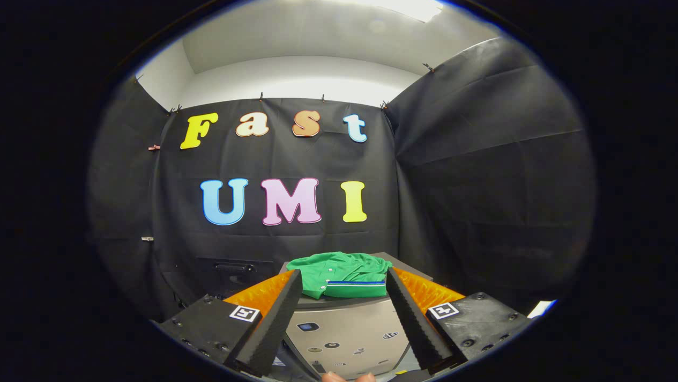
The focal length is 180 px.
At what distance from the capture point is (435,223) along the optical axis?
821 millimetres

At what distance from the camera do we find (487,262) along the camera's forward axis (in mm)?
455

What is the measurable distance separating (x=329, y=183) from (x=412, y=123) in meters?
0.699

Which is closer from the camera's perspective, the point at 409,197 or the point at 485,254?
the point at 485,254

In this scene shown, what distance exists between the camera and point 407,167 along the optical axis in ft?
3.565

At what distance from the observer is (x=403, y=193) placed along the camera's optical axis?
43.05 inches

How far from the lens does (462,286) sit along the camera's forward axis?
55.2cm

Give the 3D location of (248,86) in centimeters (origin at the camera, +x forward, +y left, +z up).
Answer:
(110.9, 79.6, 105.4)

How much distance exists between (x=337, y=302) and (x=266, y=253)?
2.471ft

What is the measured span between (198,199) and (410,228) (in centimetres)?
133.7

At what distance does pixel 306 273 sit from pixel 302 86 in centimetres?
157.0

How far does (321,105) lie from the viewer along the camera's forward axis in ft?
4.091

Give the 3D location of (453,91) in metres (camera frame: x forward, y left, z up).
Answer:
(0.580, -0.548, 0.568)

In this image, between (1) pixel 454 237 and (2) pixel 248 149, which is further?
(2) pixel 248 149

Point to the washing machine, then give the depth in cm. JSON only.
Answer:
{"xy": [345, 329], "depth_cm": 25.8}

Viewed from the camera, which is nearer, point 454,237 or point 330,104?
point 454,237

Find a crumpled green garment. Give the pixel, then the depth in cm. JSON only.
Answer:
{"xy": [340, 273], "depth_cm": 35.9}

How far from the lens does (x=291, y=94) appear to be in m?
1.201

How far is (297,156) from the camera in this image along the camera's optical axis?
1.096 m
